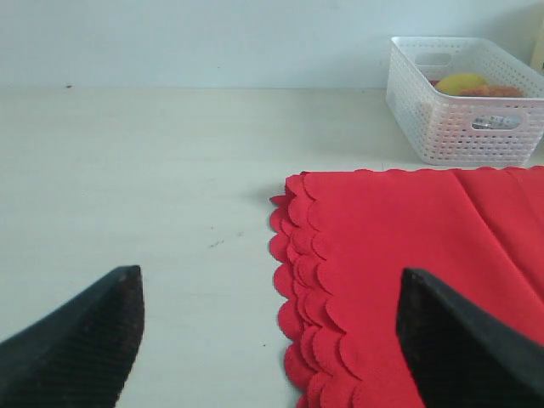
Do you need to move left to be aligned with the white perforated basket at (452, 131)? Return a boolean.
False

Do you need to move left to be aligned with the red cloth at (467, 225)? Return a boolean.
False

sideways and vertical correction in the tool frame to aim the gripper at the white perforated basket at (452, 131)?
Aligning the claw with the white perforated basket at (452, 131) in the gripper's own frame takes 19.7 centimetres right and 3.4 centimetres down.

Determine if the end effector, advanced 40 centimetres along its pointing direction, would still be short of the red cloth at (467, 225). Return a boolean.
False

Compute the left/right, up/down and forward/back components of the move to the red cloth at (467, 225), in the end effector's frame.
Measured from the fingertips in the gripper frame, the red cloth at (467, 225) lies 17.9 centimetres right, 9.8 centimetres down and 24.8 centimetres forward.

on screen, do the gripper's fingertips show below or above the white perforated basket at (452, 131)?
In the camera image, the gripper's fingertips are below the white perforated basket at (452, 131).

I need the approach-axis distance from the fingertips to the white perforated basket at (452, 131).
Measured along the approach axis, the fingertips are short of the white perforated basket at (452, 131) by 34.9 centimetres.

